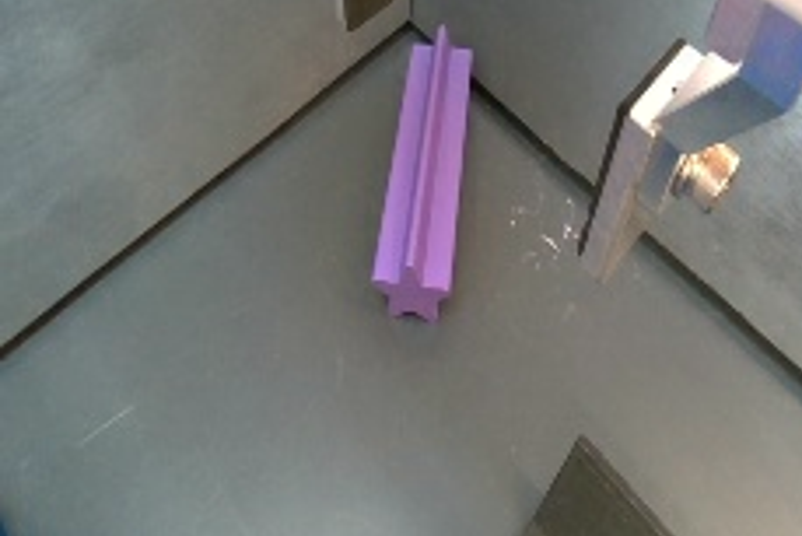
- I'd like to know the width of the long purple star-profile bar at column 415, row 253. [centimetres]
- 4.0 cm
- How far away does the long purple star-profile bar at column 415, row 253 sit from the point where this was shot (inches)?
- 11.5 in
